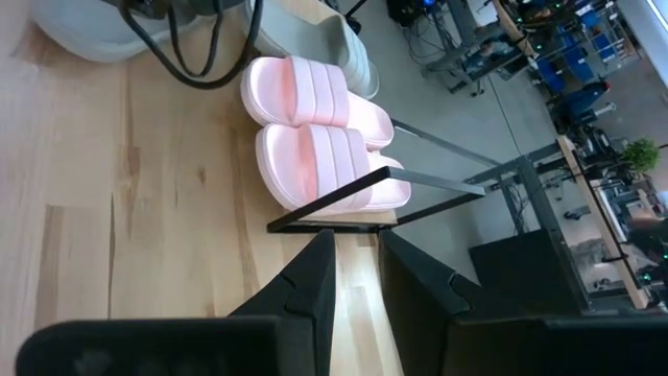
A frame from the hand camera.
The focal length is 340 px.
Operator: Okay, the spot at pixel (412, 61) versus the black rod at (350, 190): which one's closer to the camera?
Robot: The black rod at (350, 190) is closer.
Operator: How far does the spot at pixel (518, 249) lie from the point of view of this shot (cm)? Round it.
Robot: I'd say 230 centimetres.
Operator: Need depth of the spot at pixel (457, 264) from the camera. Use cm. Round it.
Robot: Approximately 237 centimetres.
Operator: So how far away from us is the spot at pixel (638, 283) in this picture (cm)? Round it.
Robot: Roughly 218 centimetres.
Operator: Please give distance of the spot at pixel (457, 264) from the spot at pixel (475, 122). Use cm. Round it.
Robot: That's roughly 204 centimetres.
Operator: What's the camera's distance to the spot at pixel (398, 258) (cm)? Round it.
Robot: It's 9 centimetres away.
